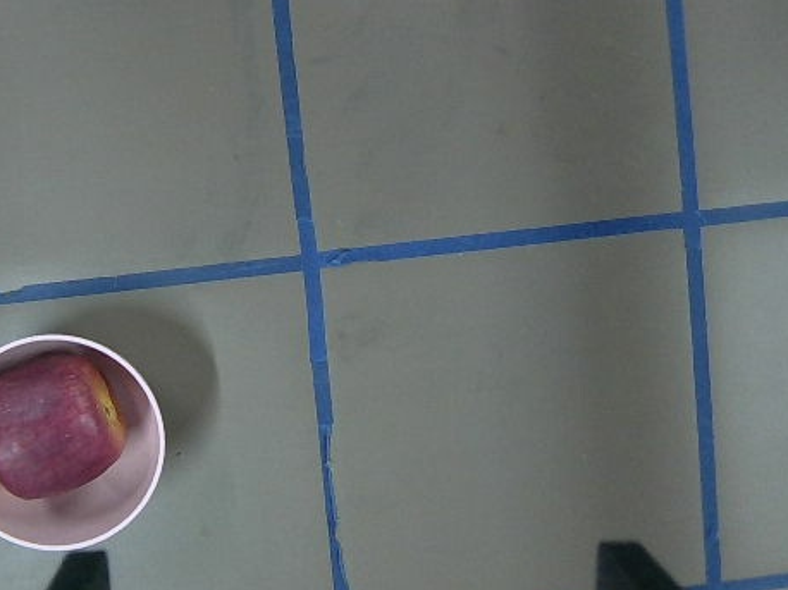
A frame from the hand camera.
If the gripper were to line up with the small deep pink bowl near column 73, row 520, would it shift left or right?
left

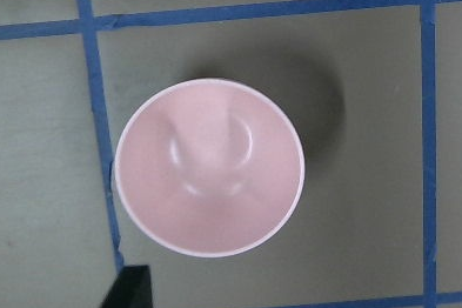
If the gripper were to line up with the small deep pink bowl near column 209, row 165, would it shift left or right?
left

